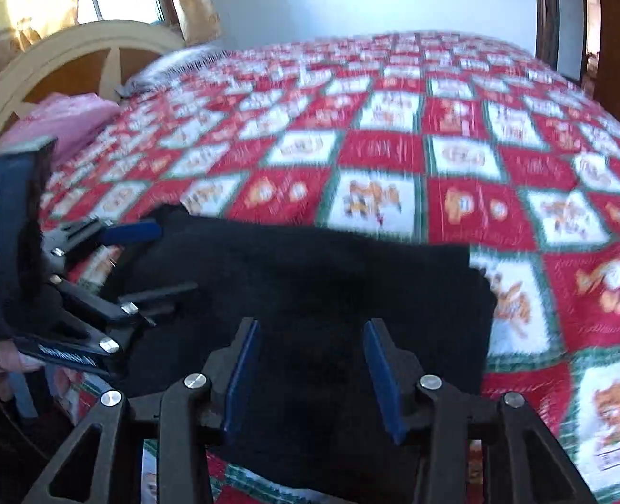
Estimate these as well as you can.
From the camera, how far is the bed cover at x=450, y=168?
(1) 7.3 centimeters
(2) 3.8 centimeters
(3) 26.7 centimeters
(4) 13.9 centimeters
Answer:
3
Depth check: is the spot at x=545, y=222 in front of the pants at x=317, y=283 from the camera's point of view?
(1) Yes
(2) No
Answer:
2
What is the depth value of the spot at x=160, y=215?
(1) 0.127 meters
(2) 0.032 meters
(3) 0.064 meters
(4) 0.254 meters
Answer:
4
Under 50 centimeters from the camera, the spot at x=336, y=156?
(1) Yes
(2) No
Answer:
1
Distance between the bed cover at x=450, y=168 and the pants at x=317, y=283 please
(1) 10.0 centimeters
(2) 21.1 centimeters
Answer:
2
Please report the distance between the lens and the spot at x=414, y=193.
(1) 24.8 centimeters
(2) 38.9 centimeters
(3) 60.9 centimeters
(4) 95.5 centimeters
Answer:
1
